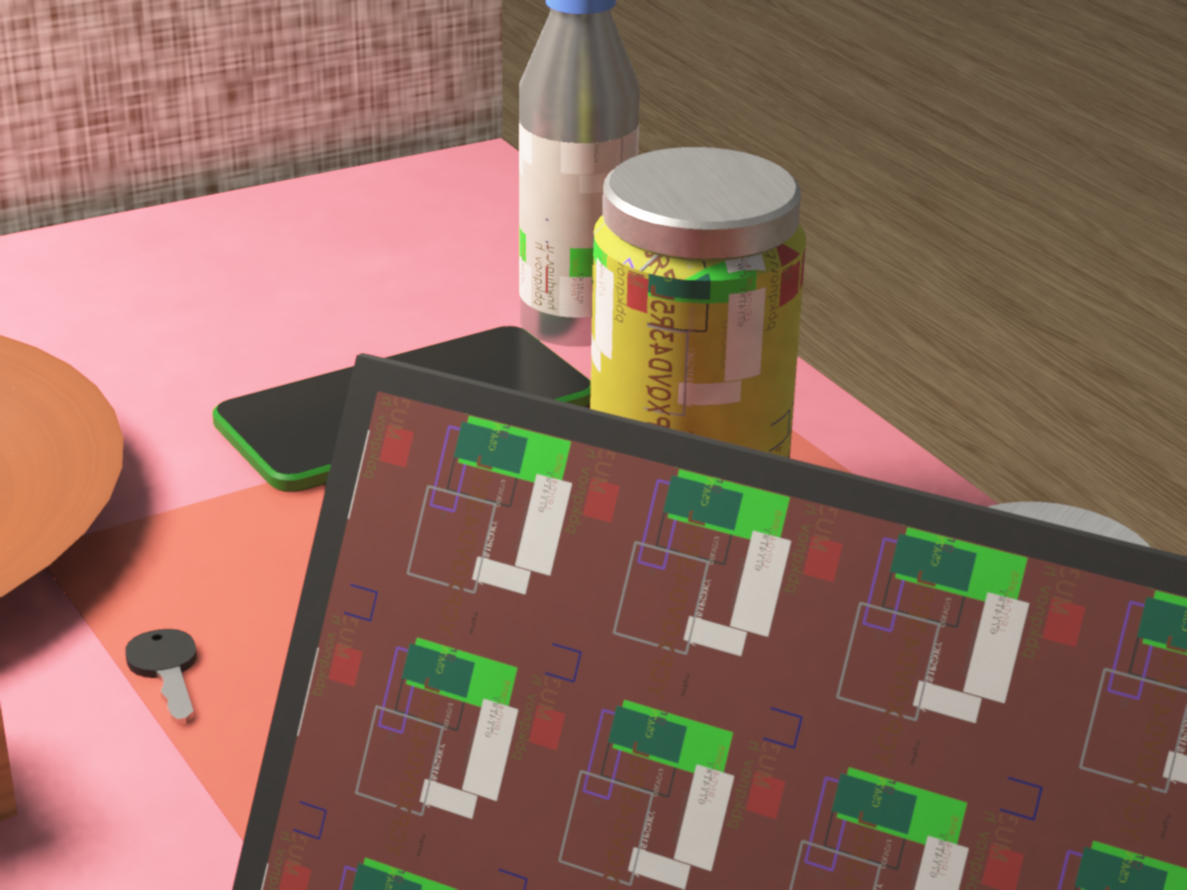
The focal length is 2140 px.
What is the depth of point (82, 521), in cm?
79.1
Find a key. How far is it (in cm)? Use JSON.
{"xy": [165, 666], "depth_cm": 74.7}
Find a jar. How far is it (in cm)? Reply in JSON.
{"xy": [699, 296], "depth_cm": 74.2}
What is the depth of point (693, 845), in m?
0.533
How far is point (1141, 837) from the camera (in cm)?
49.4
